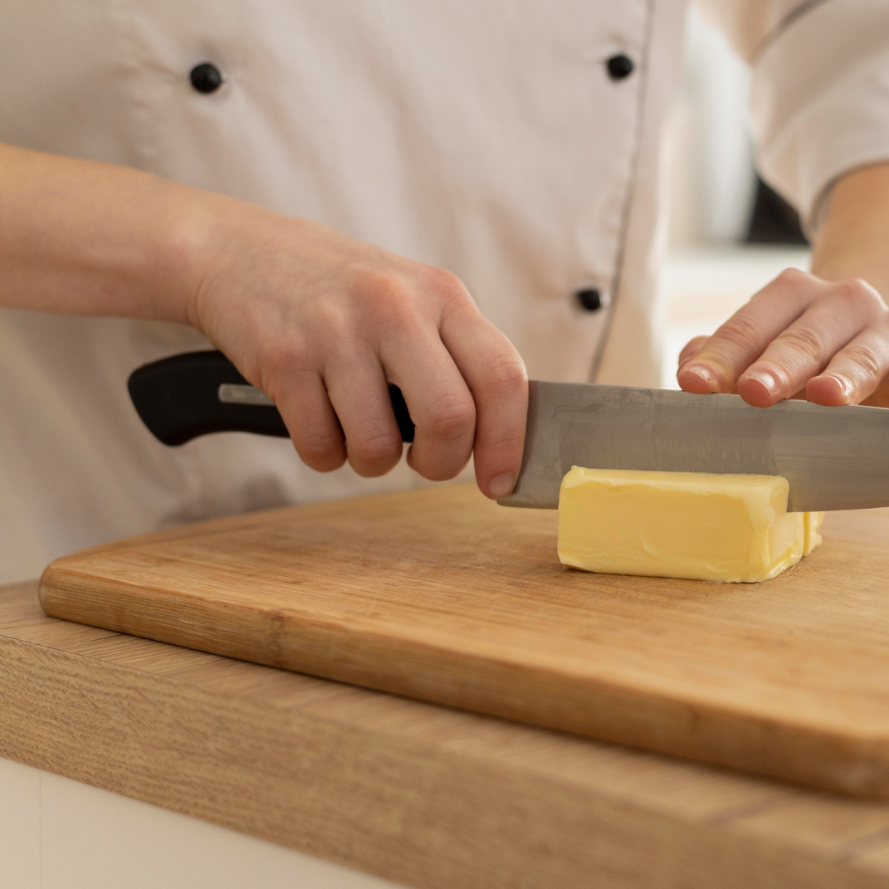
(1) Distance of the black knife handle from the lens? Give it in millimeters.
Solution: 613 mm
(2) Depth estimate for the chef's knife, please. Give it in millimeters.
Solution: 581 mm
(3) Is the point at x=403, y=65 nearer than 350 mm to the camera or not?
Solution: no
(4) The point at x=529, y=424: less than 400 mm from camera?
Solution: no
